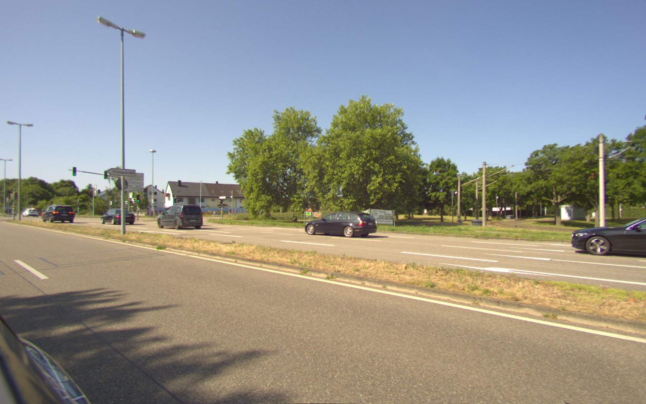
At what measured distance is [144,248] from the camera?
480 inches

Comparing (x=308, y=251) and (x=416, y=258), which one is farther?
(x=308, y=251)

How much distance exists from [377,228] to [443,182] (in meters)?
37.6

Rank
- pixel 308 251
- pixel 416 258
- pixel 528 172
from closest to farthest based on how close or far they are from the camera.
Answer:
pixel 416 258 → pixel 308 251 → pixel 528 172

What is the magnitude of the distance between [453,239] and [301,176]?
29307 millimetres

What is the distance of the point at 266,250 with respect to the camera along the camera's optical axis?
33.4ft

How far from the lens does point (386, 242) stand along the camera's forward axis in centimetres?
1540

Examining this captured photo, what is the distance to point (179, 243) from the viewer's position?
1282 cm

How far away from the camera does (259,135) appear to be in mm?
46426

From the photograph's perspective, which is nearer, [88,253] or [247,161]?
[88,253]

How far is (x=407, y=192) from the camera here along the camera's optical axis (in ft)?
130

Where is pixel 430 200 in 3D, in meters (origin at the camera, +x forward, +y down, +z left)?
(55.41, -0.08, -18.59)

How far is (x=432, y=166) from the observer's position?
5512 centimetres

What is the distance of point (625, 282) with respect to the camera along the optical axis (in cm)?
640

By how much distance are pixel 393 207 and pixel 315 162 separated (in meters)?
9.77

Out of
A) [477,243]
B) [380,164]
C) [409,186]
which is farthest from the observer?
[409,186]

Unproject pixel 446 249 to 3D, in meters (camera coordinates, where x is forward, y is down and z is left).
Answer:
(12.89, 1.80, -4.93)

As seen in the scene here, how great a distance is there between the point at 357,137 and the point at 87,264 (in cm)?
2860

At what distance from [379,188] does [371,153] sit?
3693 mm

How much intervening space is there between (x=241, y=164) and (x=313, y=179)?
16.3 m

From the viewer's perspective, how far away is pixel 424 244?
48.8 ft

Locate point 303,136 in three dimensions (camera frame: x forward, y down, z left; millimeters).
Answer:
(52941, -9921, 2342)

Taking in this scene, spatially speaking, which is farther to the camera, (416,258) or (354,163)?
(354,163)
